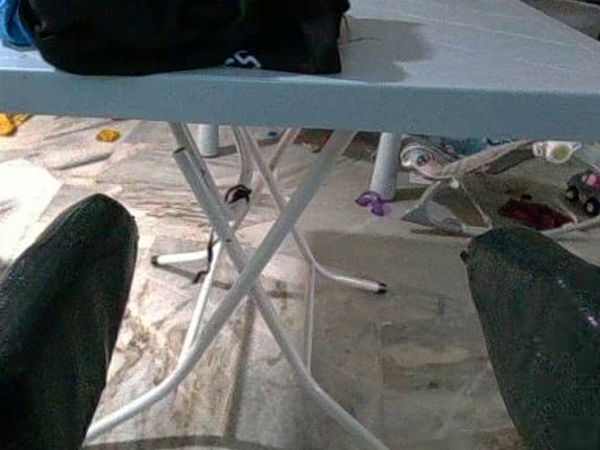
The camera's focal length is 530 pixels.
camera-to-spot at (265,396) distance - 1030 mm
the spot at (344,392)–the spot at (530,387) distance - 1016 mm
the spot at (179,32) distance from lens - 414 mm
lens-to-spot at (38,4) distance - 387 mm
